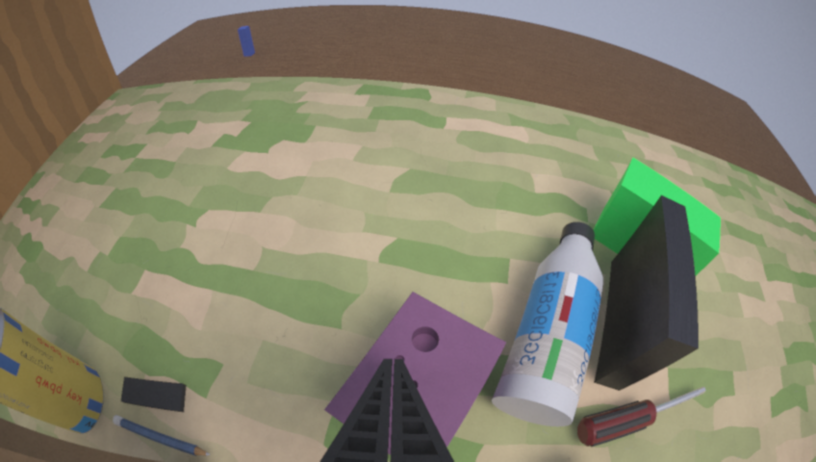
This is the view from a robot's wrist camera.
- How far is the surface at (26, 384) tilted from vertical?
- Roughly 0 deg.
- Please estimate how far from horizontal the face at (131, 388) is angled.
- Roughly 0 deg.
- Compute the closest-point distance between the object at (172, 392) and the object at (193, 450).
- Roughly 13 millimeters.
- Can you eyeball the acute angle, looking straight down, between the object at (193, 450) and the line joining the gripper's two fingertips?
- Roughly 0 deg.
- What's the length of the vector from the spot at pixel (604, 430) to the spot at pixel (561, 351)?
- Roughly 72 millimeters.
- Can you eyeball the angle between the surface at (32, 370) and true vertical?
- Roughly 0 deg.
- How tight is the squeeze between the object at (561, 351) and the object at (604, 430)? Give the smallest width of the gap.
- Roughly 17 millimeters.
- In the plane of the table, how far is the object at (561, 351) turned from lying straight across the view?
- Roughly 63 deg.
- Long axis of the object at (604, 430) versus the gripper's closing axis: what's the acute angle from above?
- Roughly 4 deg.
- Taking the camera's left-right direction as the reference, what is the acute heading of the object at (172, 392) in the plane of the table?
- Roughly 7 deg.
